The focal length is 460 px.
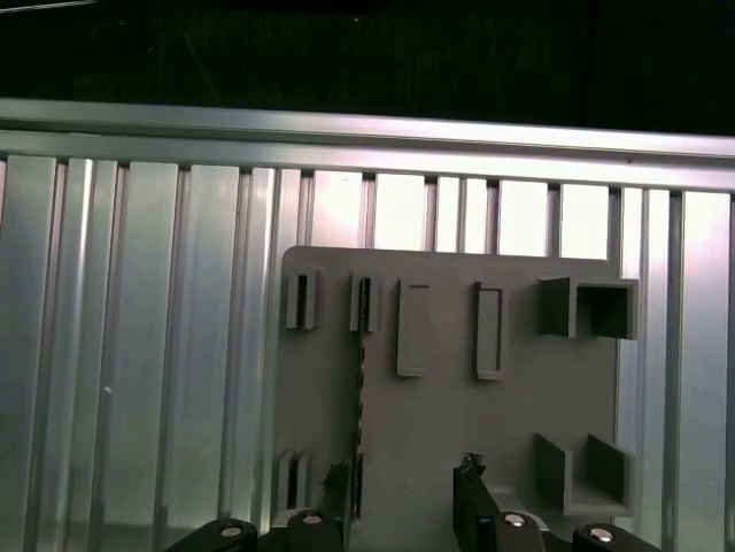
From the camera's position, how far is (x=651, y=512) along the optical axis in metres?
0.284

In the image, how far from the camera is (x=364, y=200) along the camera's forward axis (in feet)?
0.957

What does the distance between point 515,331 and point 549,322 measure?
0.84 inches

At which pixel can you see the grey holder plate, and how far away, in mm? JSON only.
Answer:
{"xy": [448, 437], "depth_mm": 278}

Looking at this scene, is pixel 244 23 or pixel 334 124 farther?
pixel 244 23

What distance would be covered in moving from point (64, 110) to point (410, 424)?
0.296 m

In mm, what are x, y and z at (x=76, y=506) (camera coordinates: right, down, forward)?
(-183, 141, 282)

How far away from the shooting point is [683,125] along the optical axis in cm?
109.9

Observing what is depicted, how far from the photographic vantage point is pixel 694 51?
43.34 inches

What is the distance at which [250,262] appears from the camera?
0.288 meters

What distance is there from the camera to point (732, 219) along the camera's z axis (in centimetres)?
29.5

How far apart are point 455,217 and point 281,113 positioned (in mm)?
130

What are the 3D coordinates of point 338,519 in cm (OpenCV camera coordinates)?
(-0.7, 6.1, 11.5)

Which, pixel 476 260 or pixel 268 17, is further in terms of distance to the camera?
pixel 268 17

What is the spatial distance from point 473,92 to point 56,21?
102.7 centimetres

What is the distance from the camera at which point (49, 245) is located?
0.287m

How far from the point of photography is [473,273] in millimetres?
281
